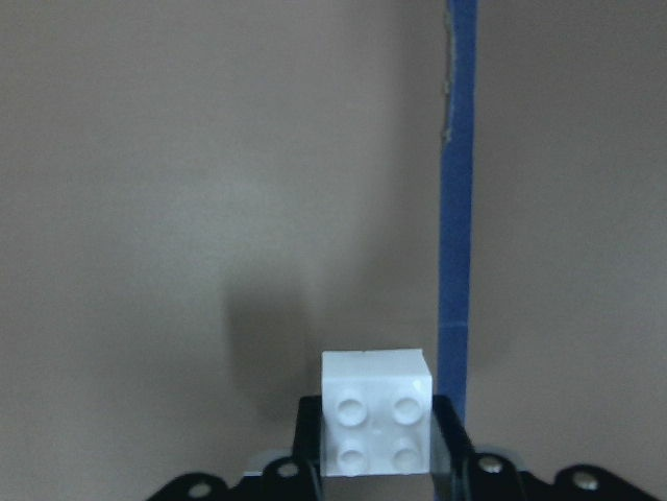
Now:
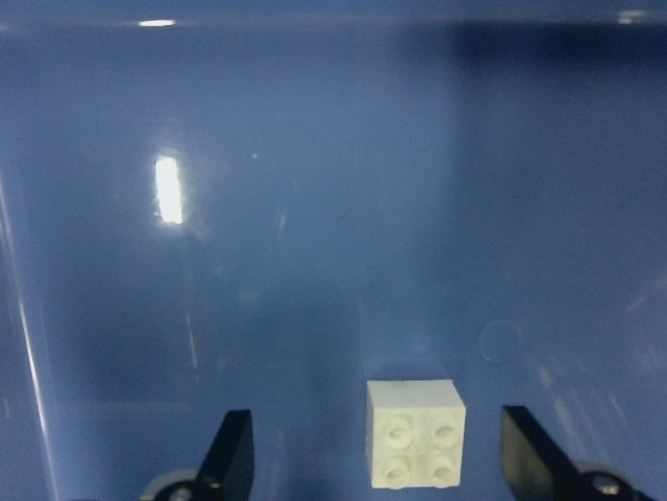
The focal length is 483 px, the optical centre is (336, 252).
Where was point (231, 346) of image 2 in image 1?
out of view
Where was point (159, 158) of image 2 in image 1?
out of view
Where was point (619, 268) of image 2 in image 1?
out of view
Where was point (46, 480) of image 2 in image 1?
out of view
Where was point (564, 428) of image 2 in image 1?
out of view
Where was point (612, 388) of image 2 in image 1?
out of view
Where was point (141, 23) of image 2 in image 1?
out of view
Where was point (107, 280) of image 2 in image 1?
out of view
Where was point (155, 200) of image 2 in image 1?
out of view
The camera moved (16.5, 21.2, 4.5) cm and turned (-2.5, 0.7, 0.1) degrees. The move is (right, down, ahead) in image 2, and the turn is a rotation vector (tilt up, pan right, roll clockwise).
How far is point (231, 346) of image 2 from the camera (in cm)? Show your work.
Same point in image 1: out of view, so can't triangulate
Depth ≈ 17.7 cm
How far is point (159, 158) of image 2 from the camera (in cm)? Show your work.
Same point in image 1: out of view, so can't triangulate
Depth ≈ 16.0 cm
